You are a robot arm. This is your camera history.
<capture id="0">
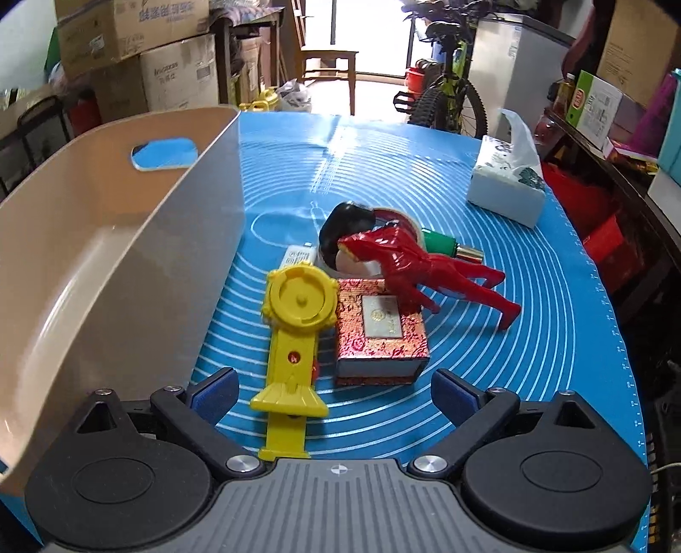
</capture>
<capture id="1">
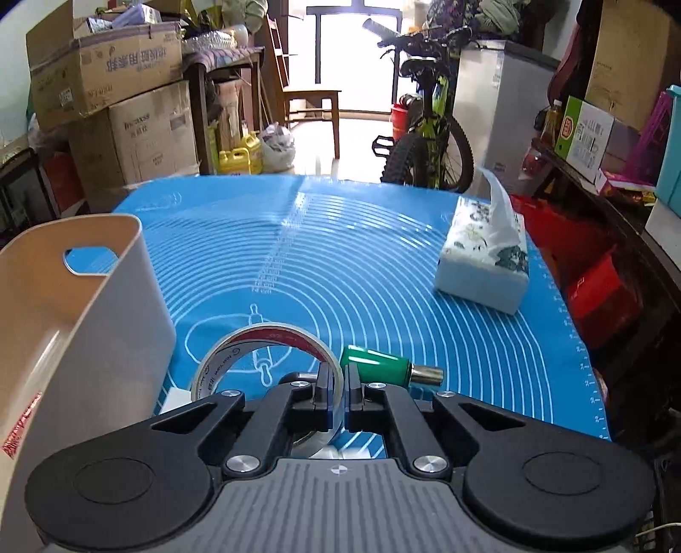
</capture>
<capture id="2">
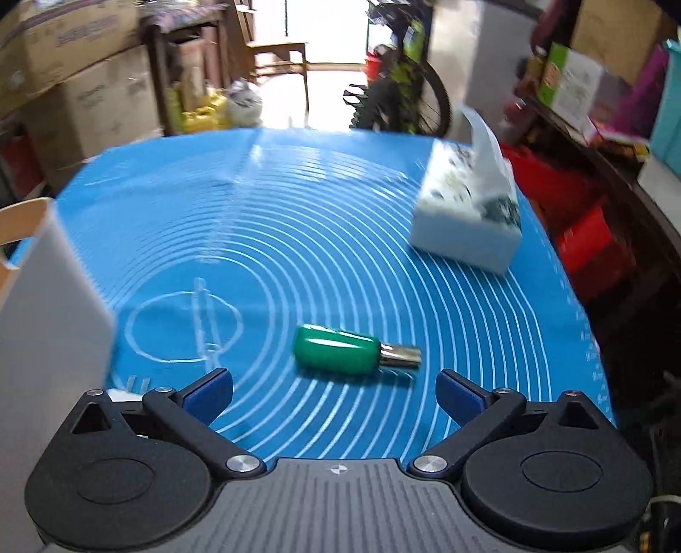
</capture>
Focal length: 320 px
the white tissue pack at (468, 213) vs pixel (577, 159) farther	Pixel (577, 159).
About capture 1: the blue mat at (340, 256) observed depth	35.3 cm.
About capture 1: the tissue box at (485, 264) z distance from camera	27.1 cm.
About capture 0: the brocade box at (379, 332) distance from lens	18.5 cm.
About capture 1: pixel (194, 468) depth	5.2 cm.
